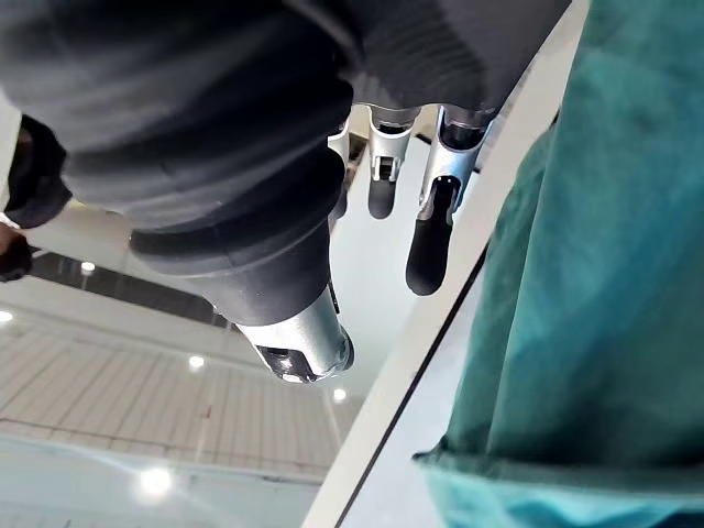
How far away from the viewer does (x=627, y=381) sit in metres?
0.070

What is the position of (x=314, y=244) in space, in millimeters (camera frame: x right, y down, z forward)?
(-6, -6, 70)

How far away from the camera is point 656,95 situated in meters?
0.082

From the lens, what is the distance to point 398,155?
0.526ft

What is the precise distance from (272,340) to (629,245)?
9.2 centimetres

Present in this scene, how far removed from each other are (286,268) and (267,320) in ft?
0.055

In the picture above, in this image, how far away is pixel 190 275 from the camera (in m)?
0.061

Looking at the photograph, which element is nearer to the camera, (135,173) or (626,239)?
(135,173)

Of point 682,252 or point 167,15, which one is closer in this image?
point 167,15

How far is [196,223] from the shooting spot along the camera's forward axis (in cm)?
5.7

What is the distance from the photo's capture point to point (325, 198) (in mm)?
64

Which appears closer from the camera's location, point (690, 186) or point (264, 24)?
point (264, 24)

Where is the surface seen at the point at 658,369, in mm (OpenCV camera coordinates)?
(66, 20, 69)

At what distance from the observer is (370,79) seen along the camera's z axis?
2.64 inches

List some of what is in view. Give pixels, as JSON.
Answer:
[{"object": "teal cloth", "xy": [594, 275]}]

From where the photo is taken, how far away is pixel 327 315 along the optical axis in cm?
8.8

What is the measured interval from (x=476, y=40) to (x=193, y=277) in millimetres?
69

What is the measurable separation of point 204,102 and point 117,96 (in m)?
0.011
